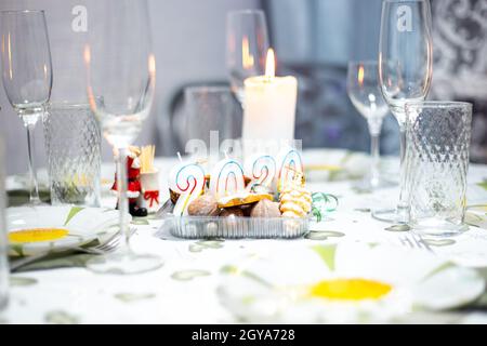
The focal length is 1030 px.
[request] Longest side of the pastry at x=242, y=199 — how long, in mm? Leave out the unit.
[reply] 61
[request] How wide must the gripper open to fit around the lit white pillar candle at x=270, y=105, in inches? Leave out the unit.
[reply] 2.6
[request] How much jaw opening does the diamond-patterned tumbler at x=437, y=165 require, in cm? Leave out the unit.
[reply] 7.3
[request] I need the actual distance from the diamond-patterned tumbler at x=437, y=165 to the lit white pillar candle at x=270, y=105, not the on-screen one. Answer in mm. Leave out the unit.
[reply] 258
